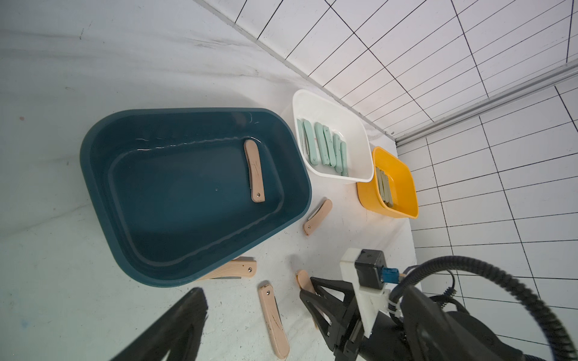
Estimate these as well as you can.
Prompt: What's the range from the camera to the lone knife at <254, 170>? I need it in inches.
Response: ~12.7in.

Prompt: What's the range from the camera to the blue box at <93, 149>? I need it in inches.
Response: ~6.7in.

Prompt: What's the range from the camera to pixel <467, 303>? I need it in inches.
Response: ~25.0in.

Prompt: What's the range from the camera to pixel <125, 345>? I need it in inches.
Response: ~7.7in.

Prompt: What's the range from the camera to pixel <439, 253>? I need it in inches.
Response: ~28.1in.

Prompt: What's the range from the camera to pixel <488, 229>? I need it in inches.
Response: ~24.8in.

